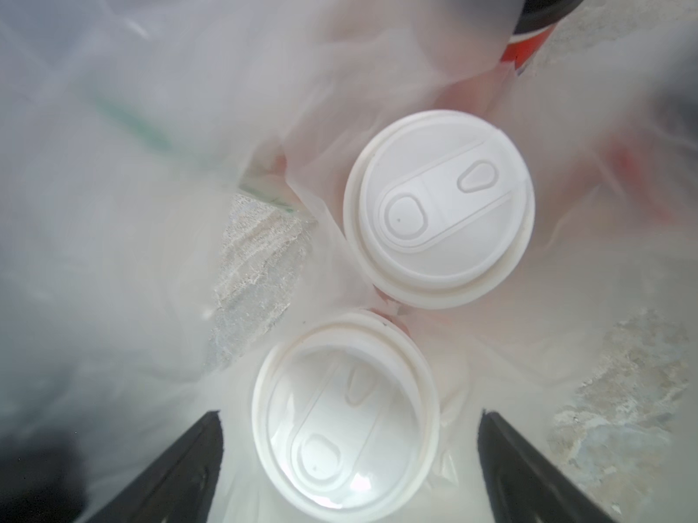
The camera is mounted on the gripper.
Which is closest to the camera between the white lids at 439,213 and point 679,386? white lids at 439,213
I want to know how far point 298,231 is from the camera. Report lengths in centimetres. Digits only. 32.9
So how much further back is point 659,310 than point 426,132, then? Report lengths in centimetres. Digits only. 12.7
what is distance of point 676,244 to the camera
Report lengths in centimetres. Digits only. 27.1
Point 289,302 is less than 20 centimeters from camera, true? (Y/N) N
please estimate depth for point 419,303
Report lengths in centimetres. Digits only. 14.6
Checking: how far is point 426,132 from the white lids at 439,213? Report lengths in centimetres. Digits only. 3.7
